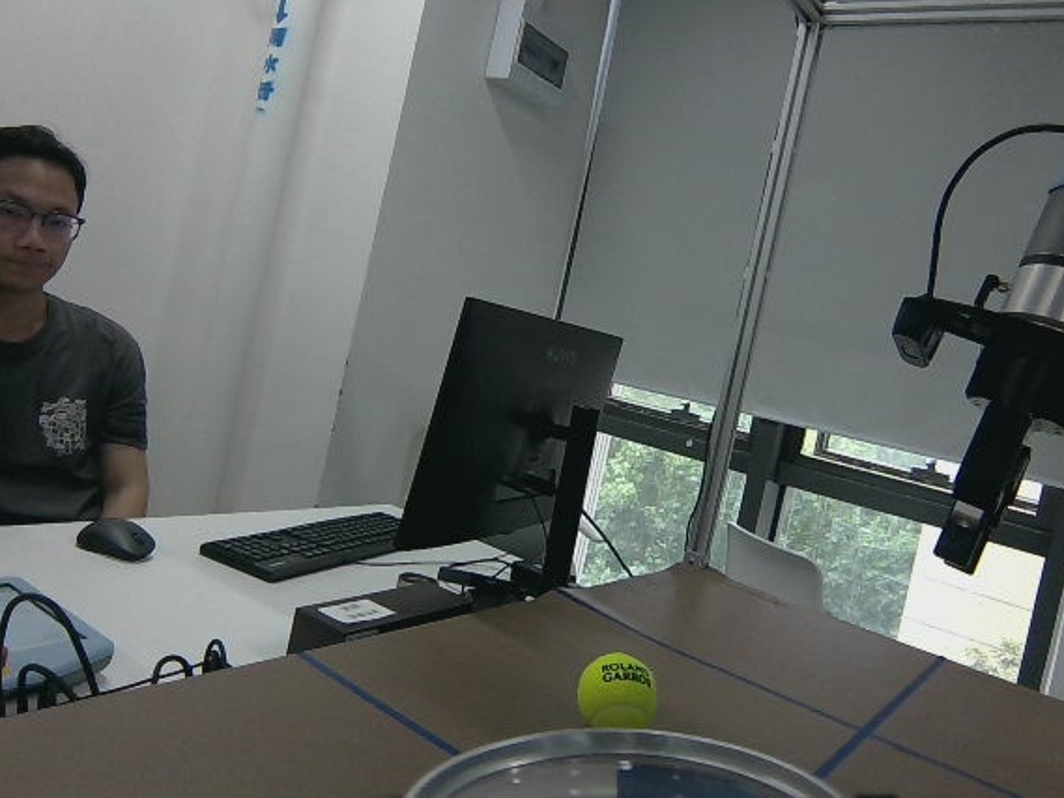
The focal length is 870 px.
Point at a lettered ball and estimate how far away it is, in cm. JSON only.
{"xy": [618, 690], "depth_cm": 72.1}
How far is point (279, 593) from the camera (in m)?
1.185
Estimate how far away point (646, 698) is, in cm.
72.8
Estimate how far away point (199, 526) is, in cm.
140.6
